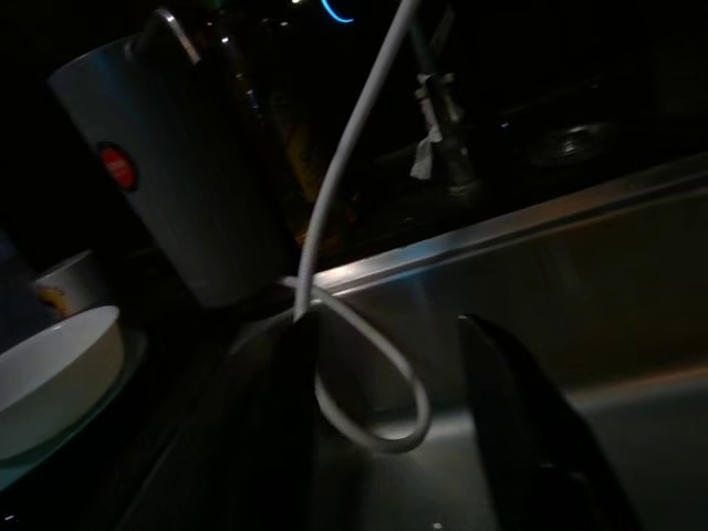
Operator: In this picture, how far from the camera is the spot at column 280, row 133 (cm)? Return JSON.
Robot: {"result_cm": 42.6}
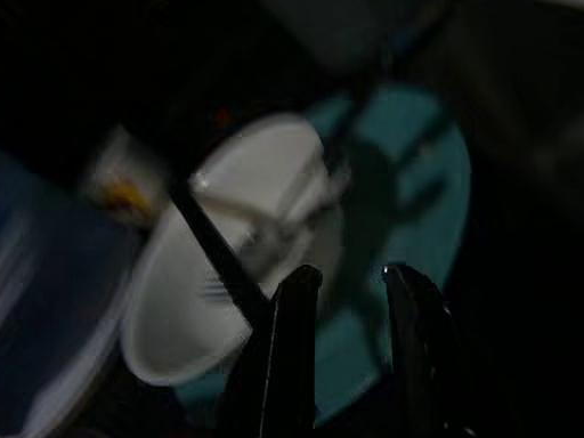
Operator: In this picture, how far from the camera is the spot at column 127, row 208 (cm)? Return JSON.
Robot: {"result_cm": 45.2}
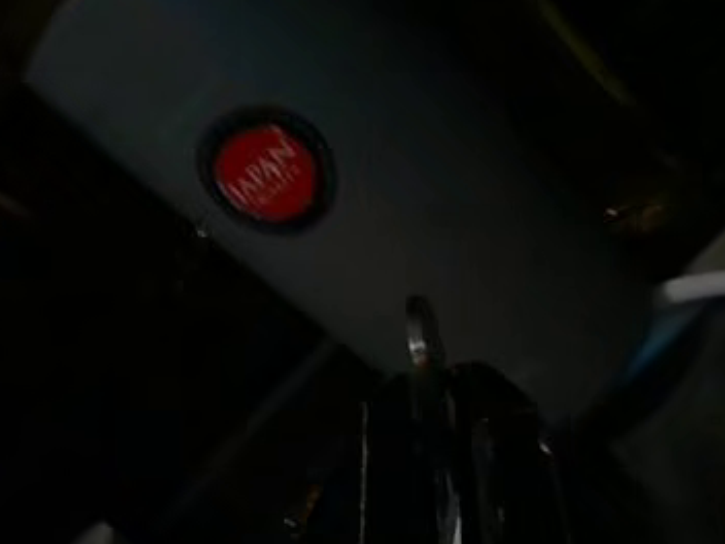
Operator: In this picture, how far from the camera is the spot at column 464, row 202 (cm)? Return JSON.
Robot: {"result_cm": 29.7}
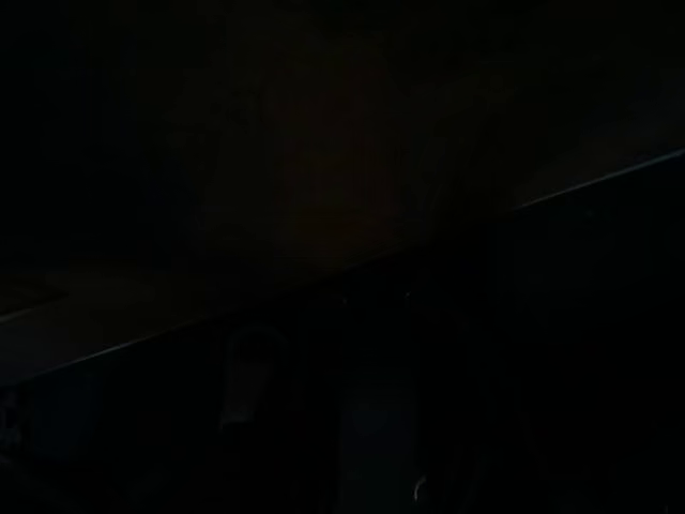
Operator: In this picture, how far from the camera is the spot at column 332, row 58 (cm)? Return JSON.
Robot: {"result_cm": 23.9}
